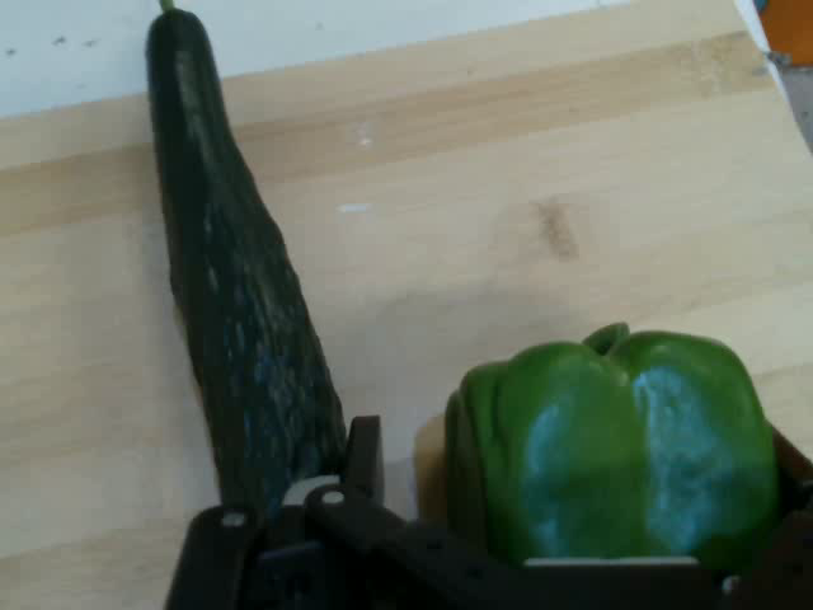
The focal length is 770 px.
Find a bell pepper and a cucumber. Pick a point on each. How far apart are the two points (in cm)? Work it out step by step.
Bell pepper: at (614, 445), depth ≈ 15.8 cm
Cucumber: at (272, 407), depth ≈ 19.0 cm
Gap in the image plane ≈ 7.6 cm
Depth gap = 19.0 - 15.8 = 3.2 cm
Straight-line distance = sqrt(gap in the image plane^2 + depth gap^2) = sqrt(7.6^2 + 3.2^2) = 8.2 cm
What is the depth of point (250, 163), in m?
0.257
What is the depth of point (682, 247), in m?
0.252
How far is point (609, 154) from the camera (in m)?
0.265
